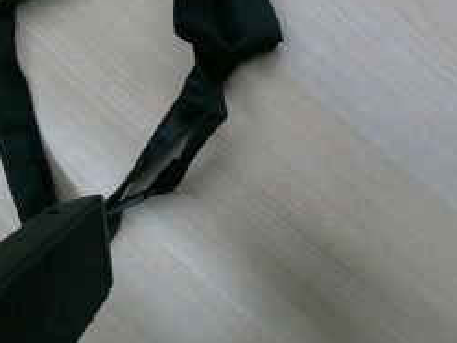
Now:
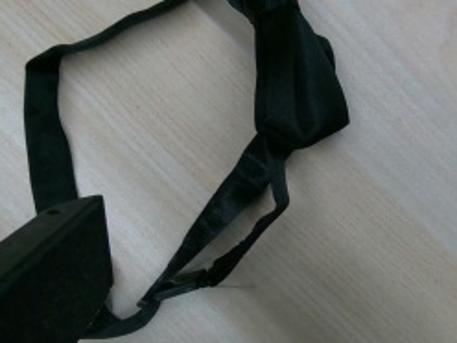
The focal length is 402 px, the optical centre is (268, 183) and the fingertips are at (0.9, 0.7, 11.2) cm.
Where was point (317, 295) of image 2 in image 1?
[266, 207]
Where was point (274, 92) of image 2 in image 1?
out of view
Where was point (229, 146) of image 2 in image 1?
[174, 74]
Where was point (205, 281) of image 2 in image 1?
[152, 191]
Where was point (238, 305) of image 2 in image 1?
[192, 222]
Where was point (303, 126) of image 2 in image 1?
[227, 35]
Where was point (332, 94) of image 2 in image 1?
[260, 9]
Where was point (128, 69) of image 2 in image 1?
[77, 11]
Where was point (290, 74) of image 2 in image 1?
out of view
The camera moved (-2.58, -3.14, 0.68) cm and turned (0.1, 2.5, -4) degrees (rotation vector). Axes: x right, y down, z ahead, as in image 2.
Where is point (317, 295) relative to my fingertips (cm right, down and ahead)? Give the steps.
Match in image 1: (266, 207)
Lens distortion: small
Without the rotation = (266, 207) rotated by (-0.1, -2.5, 4) degrees = (247, 207)
Shift in y = 207 - 295 = -88 px
Pixels from centre = 207 - 183 = 24 px
Depth = (focal length · move down - pixels from centre · move ahead) / shift = (402 · (-3.14) - 24 · 0.68) / (-88) = (-1262.28 - 16.32) / (-88) = -1278.6 / (-88) = 14.5 cm
Right of the camera = (x - centre x) · depth / focal length = (317 - 268) · 14.5 / 402 = 1.8 cm
Down from the camera = (y - centre y) · depth / focal length = (295 - 183) · 14.5 / 402 = 4.0 cm
From the fingertips = (right, down, depth) - fingertips = (1.8, 4.0, 14.5) - (0.9, 0.7, 11.2) = (0.9, 3.3, 3.3) cm
Between the fingers? no
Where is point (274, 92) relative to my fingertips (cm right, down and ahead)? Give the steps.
Match in image 1: out of view, so can't triangulate
Depth ≈ 12.1 cm
Right of the camera = (x - centre x) · depth / focal length = (274 - 268) · 12.1 / 402 = 0.2 cm
Down from the camera = (y - centre y) · depth / focal length = (92 - 183) · 12.1 / 402 = -2.7 cm
From the fingertips = (right, down, depth) - fingertips = (0.2, -2.7, 12.1) - (0.9, 0.7, 11.2) = (-0.7, -3.4, 0.9) cm
Between the fingers? no
